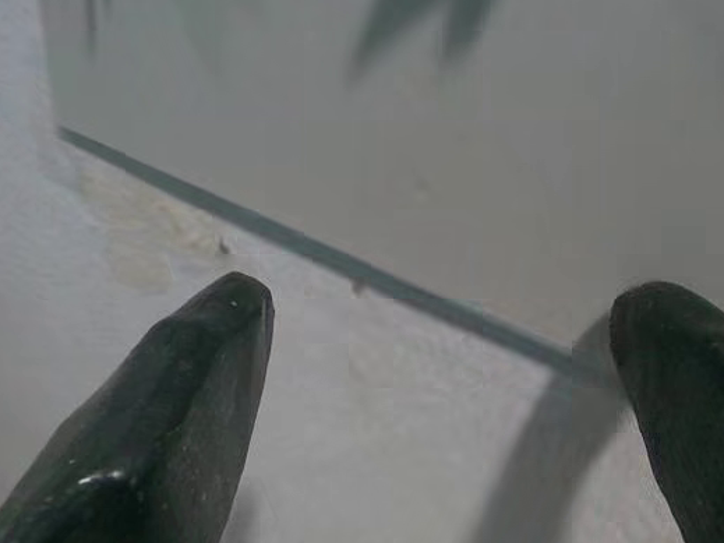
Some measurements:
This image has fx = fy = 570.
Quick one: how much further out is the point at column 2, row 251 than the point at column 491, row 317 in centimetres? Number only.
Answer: 16.1
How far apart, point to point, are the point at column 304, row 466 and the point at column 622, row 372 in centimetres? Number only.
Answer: 12.1
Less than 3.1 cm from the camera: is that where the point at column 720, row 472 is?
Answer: No
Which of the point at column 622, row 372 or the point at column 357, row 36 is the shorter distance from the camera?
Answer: point at column 622, row 372
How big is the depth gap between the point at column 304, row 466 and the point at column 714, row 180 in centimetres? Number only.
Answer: 9.3
